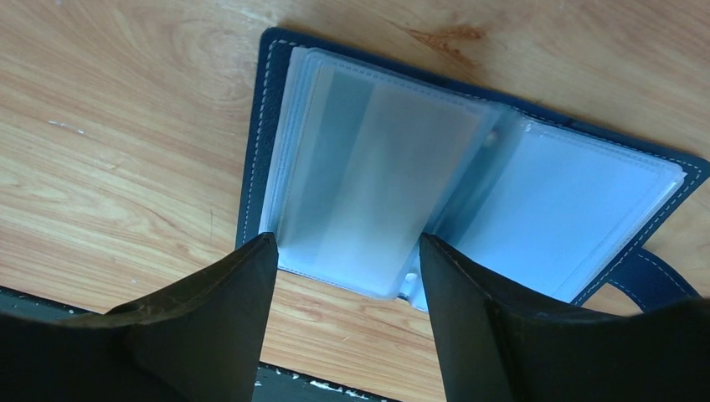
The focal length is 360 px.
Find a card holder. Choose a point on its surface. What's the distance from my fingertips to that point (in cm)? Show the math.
Where the fingertips would meet: pixel (336, 242), depth ≈ 14.9 cm
Card holder: pixel (476, 165), depth ≈ 12.3 cm
Forward = object depth - fingertip depth = 12.3 - 14.9 = -2.6 cm
Right of the fingertips ≈ 4.9 cm
Down from the fingertips ≈ -3.0 cm
Distance = √(forward² + right² + down²) = √((-2.6)² + 4.9² + (-3.0)²) = 6.3 cm
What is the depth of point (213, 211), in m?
0.15
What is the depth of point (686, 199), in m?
0.14
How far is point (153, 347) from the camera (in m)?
0.06
